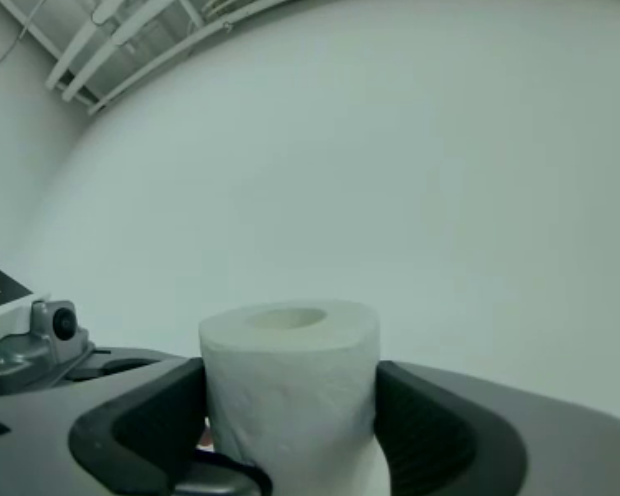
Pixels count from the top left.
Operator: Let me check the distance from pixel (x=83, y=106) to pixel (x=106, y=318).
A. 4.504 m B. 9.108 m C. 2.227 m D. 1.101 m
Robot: C
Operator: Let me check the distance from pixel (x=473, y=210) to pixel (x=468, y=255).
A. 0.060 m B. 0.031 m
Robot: A
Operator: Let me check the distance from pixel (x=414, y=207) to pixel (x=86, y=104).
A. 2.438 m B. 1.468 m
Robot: A
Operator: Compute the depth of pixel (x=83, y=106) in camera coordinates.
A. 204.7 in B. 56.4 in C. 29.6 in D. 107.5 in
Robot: B
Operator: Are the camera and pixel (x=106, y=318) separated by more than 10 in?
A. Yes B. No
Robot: A
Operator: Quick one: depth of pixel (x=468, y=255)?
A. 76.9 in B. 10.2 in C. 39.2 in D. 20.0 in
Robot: B
